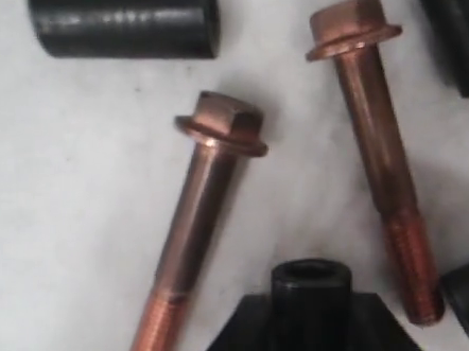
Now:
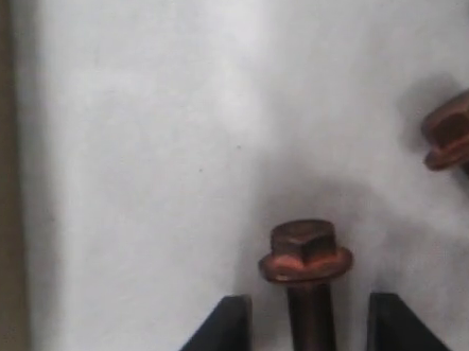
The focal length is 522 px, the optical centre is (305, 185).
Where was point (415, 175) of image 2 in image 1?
[295, 73]
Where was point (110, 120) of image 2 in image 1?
out of view
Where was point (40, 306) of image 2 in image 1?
out of view
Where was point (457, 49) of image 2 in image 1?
out of view
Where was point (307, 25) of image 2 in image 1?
out of view
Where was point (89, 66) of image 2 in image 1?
out of view
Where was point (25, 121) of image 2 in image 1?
out of view
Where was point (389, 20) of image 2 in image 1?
out of view
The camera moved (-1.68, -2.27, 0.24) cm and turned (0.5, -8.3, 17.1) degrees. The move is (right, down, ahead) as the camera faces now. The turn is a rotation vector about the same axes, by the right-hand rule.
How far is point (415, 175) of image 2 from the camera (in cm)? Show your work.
In image 1: (295, 73)
Lens distortion: small
Corrected for the turn = (295, 73) rotated by (-0.5, 8.3, -17.1) degrees = (338, 74)
Shift in y = 74 − 175 = -101 px
Pixels from centre = 74 − 185 = -111 px
Depth = (focal length × move down − pixels from centre × move ahead) ÷ shift = (522 × (-2.27) − (-111) × 0.24) ÷ (-101) = (-1184.94 − (-26.64)) ÷ (-101) = -1158.3 ÷ (-101) = 11.5 cm
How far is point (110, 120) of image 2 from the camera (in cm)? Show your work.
In image 1: out of view, so can't triangulate
Estimated depth ≈ 12.0 cm
